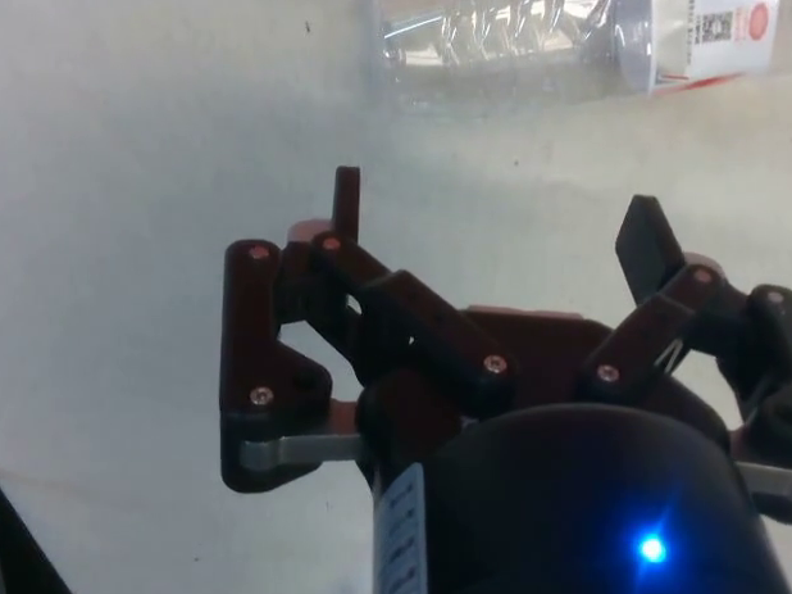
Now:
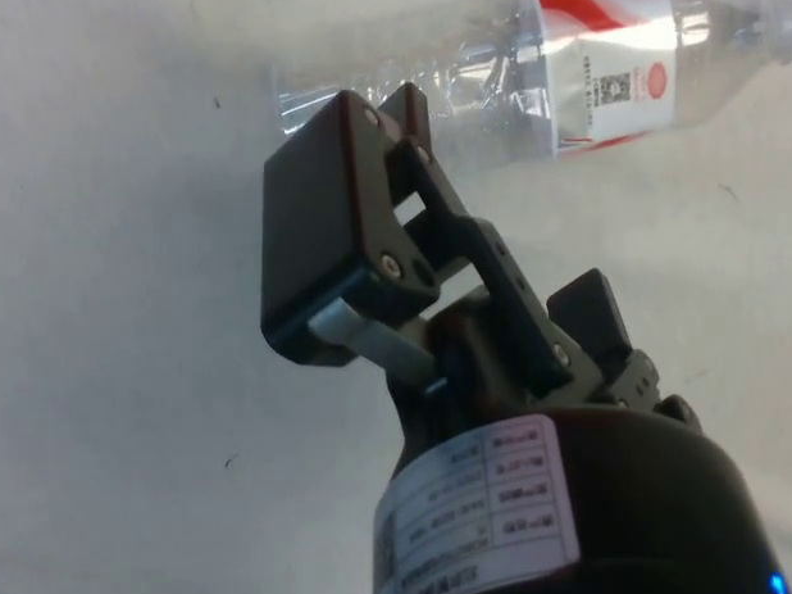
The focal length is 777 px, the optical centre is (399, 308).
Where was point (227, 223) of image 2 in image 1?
[307, 150]
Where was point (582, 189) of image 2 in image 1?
[659, 135]
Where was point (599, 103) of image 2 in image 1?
[699, 41]
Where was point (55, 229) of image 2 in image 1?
[140, 144]
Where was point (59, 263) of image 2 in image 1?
[140, 180]
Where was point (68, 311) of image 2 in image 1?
[143, 228]
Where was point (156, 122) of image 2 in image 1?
[250, 41]
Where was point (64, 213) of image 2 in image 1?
[150, 129]
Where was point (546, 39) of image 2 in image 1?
out of view
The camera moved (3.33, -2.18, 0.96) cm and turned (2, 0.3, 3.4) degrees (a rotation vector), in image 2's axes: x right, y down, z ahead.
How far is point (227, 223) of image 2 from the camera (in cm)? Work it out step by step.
In image 1: (307, 150)
Lens distortion: small
Without the rotation = (307, 150) rotated by (-2, -0.3, -3.4) degrees = (295, 184)
Parallax in x = 295 - 227 = 68 px
Pixels from centre = 295 - 399 = -104 px
Depth = (focal length * move right - pixels from centre * move ahead) / parallax = (777 * 3.33 - (-104) * 0.96) / 68 = (2587.41 - (-99.84)) / 68 = 2687.25 / 68 = 39.5 cm
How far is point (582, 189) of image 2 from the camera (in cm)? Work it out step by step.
In image 1: (659, 135)
Lens distortion: small
Without the rotation = (659, 135) rotated by (-2, -0.3, -3.4) degrees = (643, 149)
Parallax in x = 643 - 582 = 61 px
Pixels from centre = 643 - 399 = 244 px
Depth = (focal length * move right - pixels from centre * move ahead) / parallax = (777 * 3.33 - 244 * 0.96) / 61 = (2587.41 - 234.24) / 61 = 2353.17 / 61 = 38.6 cm
